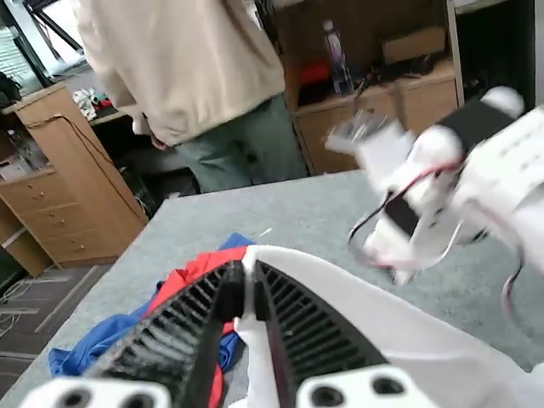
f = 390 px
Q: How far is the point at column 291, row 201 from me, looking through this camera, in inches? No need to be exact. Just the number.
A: 24
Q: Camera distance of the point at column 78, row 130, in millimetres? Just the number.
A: 1844
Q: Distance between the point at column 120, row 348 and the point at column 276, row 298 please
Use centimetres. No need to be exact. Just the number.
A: 4
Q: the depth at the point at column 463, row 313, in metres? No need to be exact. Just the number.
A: 0.35
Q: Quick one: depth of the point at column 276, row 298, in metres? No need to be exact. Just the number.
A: 0.11
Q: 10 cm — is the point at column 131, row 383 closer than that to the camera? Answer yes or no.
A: Yes
